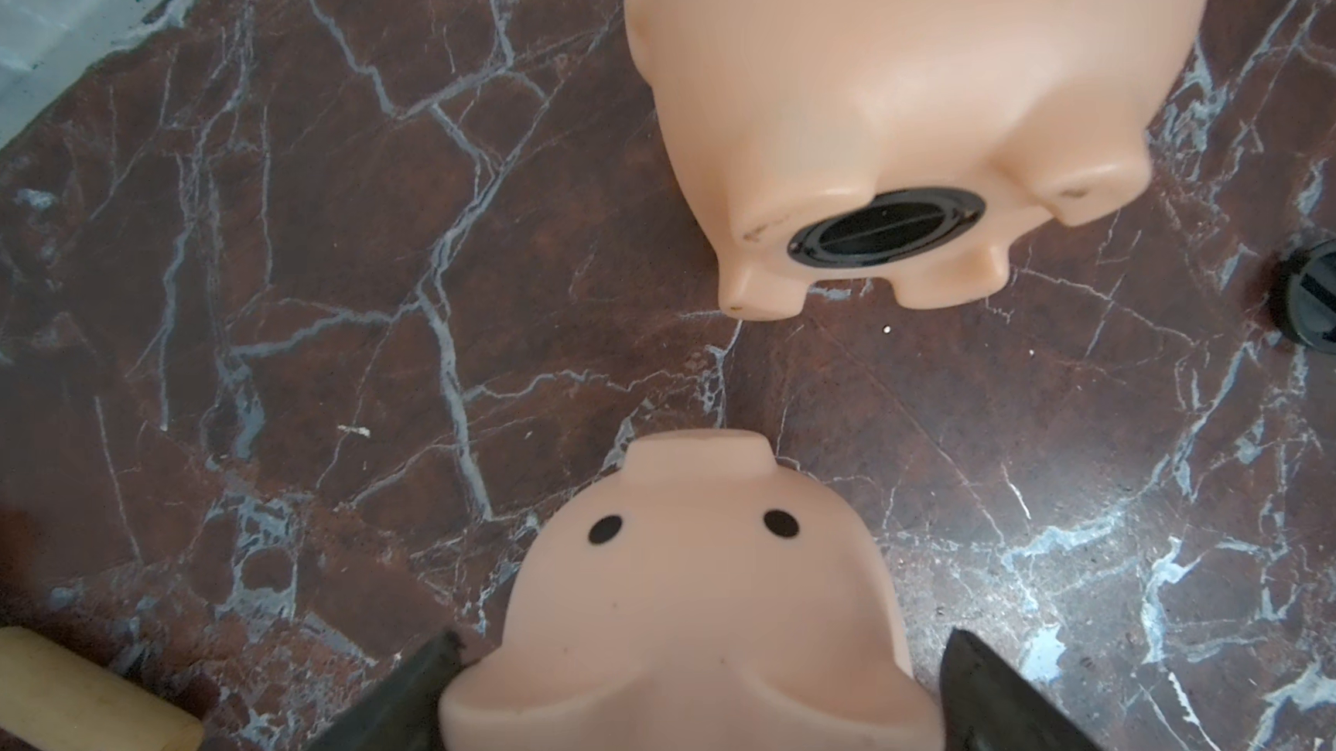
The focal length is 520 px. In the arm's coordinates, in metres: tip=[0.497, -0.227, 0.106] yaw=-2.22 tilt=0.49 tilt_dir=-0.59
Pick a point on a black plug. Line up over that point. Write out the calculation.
Black plug: pixel (886, 233)
Where the gripper would land: (709, 522)
Offset right in the image ≈ 0.045 m
Offset up in the image ≈ 0.080 m
Image right, in the arm's axes = (cos(yaw), sin(yaw)) = (cos(-2.22), sin(-2.22)) = (-0.605, -0.797)
Image up, in the arm's axes = (-sin(yaw), cos(yaw)) = (0.797, -0.605)
Move = offset right · image right + offset up · image up = 0.045 · (-0.605, -0.797) + 0.080 · (0.797, -0.605) = (0.037, -0.084) m
New position = tip + move = (0.497, -0.227) + (0.037, -0.084) = (0.534, -0.311) m
Distance to move = √(0.037² + (-0.084)²) = 0.092 m
Lined up to begin with (within 0.02 m)? 0.092 ≥ 0.02, so no
